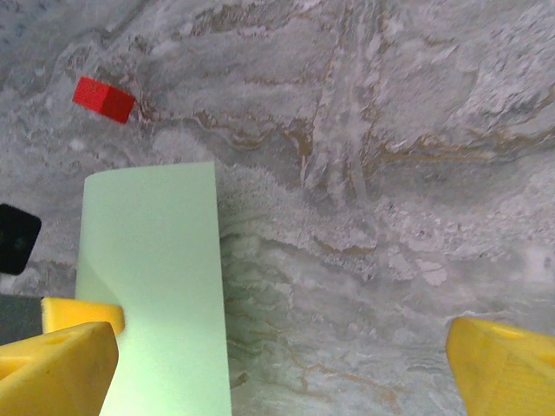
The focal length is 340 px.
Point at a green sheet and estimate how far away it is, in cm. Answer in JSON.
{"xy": [149, 250], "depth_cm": 19.9}
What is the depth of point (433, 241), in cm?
18.4
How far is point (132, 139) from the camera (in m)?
0.337
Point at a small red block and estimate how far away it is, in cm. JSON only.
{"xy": [97, 95], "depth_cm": 32.8}
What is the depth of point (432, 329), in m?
0.176
